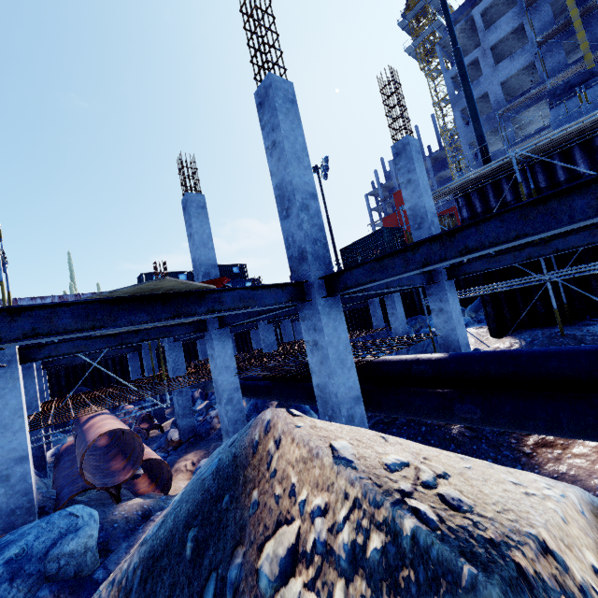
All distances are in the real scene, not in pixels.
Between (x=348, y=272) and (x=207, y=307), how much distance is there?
7.83ft

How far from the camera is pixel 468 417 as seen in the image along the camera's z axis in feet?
18.2

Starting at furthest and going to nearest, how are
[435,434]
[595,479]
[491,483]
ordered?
1. [435,434]
2. [595,479]
3. [491,483]

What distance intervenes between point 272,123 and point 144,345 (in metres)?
15.2

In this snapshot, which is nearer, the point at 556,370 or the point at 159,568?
the point at 159,568

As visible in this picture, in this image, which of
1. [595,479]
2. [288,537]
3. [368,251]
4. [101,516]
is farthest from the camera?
[368,251]

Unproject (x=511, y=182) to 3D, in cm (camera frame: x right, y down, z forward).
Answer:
(762, -417, 1072)

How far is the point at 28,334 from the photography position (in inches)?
125

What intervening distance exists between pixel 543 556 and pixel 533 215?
3.19 m

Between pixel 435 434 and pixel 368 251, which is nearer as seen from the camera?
pixel 435 434

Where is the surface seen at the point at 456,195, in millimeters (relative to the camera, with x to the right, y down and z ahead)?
(6516, -4273, 12375)

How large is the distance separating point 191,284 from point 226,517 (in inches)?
111

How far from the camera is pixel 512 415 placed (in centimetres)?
499

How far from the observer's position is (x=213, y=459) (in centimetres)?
198

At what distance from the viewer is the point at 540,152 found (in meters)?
9.86

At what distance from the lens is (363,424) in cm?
552

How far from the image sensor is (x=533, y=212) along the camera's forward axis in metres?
3.13

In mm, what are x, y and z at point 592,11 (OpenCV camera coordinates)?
(24309, -23768, 24734)

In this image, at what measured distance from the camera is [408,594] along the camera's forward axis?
0.93 m

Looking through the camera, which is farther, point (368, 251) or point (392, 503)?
point (368, 251)

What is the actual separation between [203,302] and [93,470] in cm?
686

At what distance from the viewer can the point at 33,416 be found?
9000mm

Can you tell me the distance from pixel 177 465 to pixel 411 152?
1317 cm
